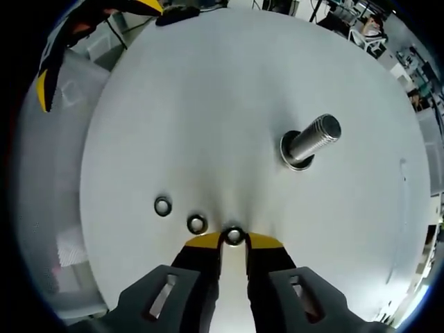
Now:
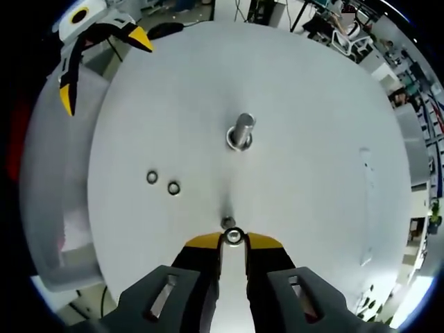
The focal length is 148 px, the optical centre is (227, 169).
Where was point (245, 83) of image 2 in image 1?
[288, 73]
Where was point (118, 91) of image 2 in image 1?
[119, 82]
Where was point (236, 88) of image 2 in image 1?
[280, 78]
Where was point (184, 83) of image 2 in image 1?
[206, 68]
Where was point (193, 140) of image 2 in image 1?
[225, 149]
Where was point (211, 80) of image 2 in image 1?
[245, 66]
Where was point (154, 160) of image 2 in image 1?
[163, 179]
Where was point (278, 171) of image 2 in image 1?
[337, 194]
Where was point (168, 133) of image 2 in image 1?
[186, 137]
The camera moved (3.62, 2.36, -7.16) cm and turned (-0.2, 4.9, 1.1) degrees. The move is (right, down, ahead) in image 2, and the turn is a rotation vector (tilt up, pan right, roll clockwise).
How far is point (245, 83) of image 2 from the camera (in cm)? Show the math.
Match in image 1: (288, 73)
Lens distortion: too large to triangulate
Depth by eye ≈ 23.8 cm
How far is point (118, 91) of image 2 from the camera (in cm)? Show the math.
Match in image 1: (119, 82)
Lens distortion: too large to triangulate
Depth by eye ≈ 21.7 cm
